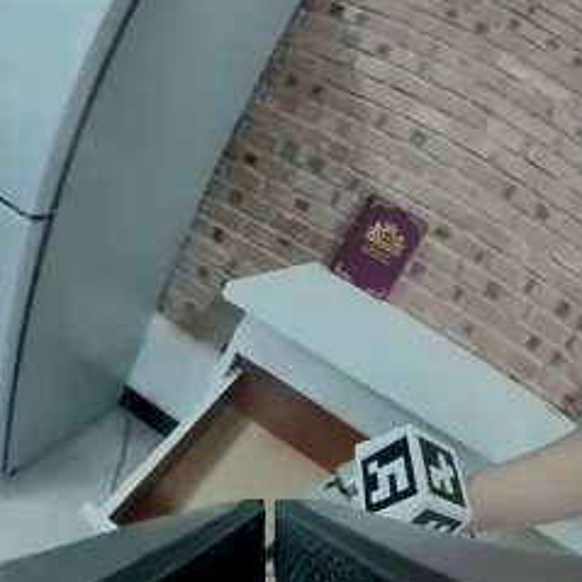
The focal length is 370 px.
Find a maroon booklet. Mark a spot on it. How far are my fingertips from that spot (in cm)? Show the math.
Where the fingertips would meet: pixel (284, 491), depth ~ 11.0 cm
Maroon booklet: pixel (376, 249), depth ~ 86.0 cm
Ahead = object depth - fingertip depth = 86.0 - 11.0 = 75.0 cm
Right of the fingertips ~ 27.4 cm
Down from the fingertips ~ -22.9 cm
Distance = sqrt(ahead**2 + right**2 + down**2) = sqrt(75.0**2 + 27.4**2 + (-22.9)**2) = 83.1 cm
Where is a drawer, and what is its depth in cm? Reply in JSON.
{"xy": [208, 459], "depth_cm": 51.3}
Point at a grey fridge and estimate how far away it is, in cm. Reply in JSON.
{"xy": [62, 69], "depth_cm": 40.3}
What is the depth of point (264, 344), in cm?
46.4
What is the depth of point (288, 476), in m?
0.53
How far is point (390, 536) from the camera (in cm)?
7.3
